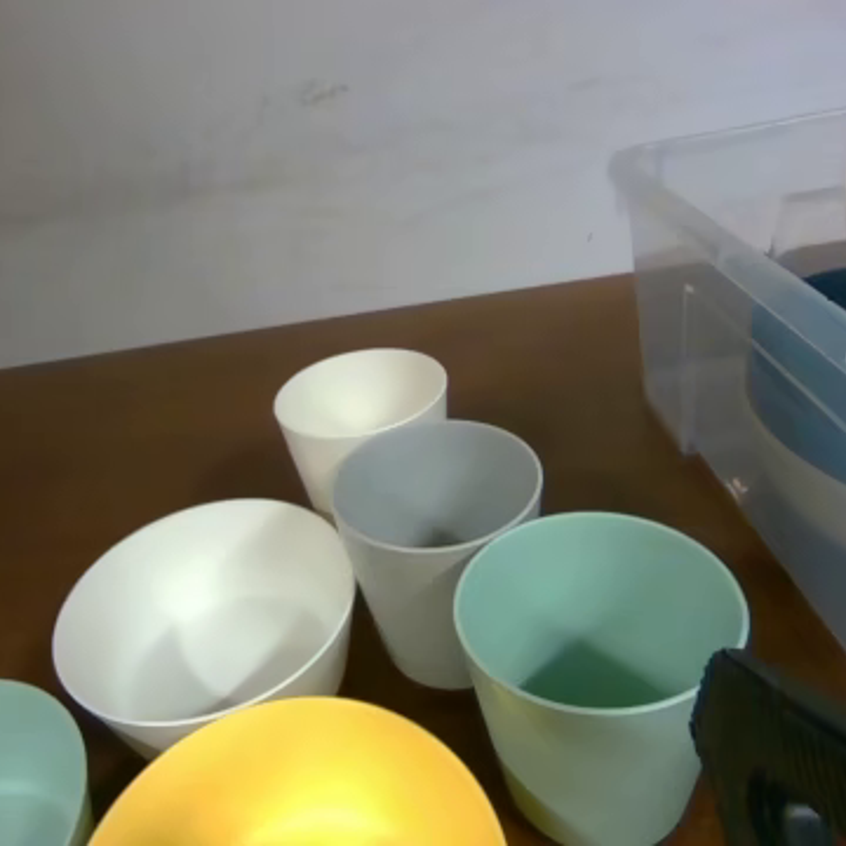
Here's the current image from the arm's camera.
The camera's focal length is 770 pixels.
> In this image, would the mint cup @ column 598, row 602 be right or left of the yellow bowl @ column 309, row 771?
Right.
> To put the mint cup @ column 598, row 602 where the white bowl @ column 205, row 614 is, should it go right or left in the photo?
Left.
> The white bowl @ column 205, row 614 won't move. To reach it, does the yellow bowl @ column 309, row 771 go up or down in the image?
Up.
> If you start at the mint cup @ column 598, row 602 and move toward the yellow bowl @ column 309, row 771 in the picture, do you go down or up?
Down.
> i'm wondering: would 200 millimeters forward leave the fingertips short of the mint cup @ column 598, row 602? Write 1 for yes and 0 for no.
0
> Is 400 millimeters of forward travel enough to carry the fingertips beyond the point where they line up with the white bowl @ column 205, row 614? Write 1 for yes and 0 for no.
1
